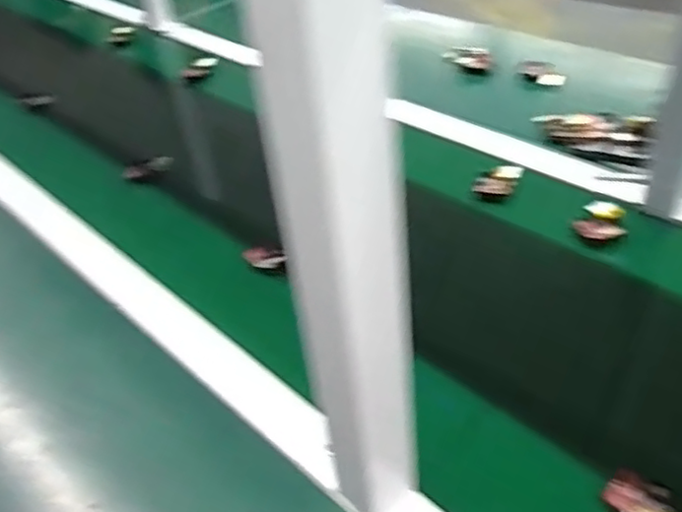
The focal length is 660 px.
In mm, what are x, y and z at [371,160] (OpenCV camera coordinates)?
(13, -42, 284)

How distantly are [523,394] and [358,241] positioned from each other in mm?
412

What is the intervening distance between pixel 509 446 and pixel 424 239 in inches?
9.77

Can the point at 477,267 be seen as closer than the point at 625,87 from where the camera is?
Yes

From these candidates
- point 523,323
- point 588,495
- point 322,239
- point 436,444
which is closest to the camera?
point 322,239

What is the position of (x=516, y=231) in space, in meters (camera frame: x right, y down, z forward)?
(0.178, -0.024, 0.665)

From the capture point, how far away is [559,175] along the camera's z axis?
2.366 ft

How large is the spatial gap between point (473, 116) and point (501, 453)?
0.51 meters

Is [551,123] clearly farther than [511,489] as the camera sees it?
Yes

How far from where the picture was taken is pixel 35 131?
1010mm

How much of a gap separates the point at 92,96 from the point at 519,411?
2.911 feet

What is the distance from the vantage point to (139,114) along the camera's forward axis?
46.46 inches

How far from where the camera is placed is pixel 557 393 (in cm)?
63.3

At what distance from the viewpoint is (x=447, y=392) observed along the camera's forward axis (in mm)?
506

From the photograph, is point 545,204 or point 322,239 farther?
point 545,204

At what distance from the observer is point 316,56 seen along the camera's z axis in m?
0.24

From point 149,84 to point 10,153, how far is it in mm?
273

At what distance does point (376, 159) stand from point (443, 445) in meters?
0.29

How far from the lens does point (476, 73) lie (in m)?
0.95

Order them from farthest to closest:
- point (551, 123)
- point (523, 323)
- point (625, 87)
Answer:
point (625, 87) → point (551, 123) → point (523, 323)

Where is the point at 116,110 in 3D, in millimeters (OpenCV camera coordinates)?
(-395, -256, 1158)

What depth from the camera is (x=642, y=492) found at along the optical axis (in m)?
0.44

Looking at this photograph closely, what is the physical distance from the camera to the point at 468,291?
0.67 meters
